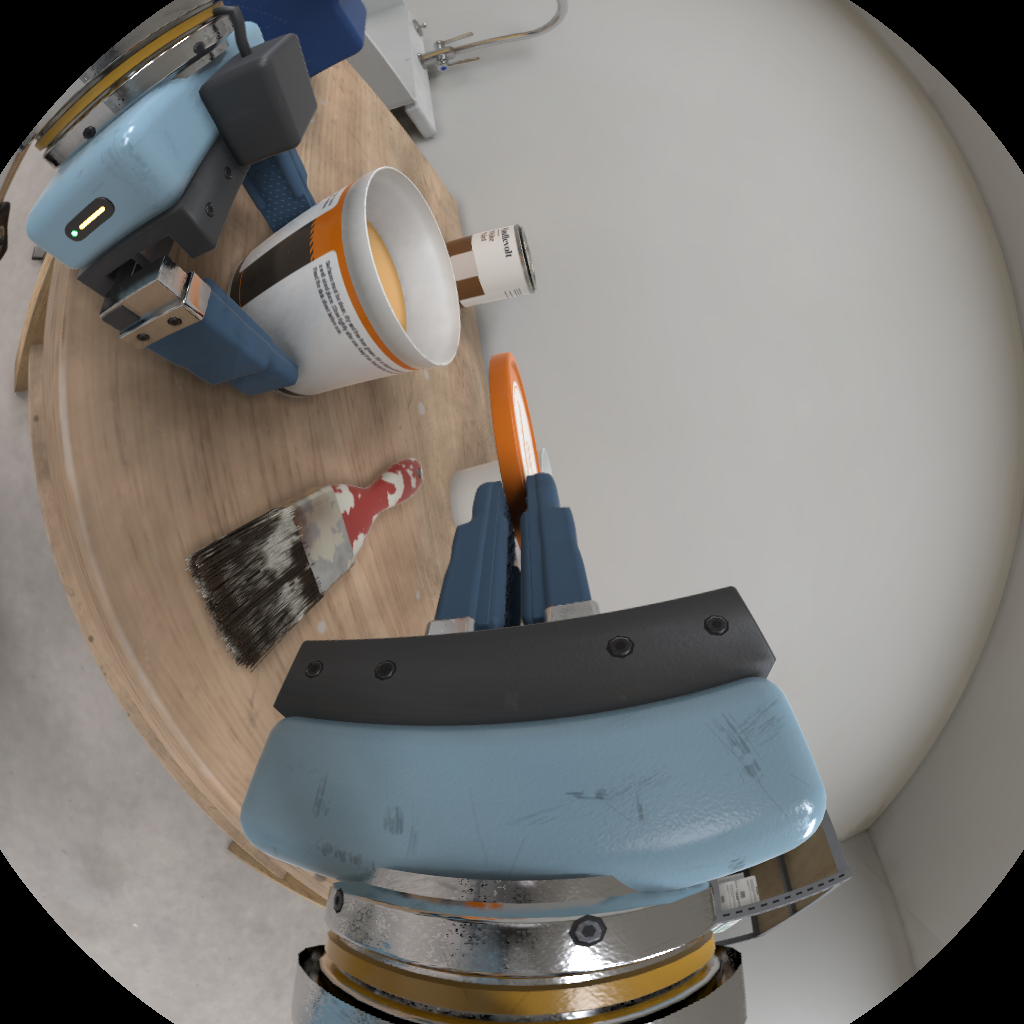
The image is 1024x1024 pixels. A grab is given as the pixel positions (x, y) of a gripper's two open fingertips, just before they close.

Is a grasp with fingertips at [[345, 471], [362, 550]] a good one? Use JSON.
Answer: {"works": true}

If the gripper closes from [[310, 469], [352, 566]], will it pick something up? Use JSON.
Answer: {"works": true}

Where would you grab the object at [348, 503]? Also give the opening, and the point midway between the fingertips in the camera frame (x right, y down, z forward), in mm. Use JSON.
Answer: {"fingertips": [[326, 466], [357, 565]], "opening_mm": 65, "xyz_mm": [-104, 3, 209]}

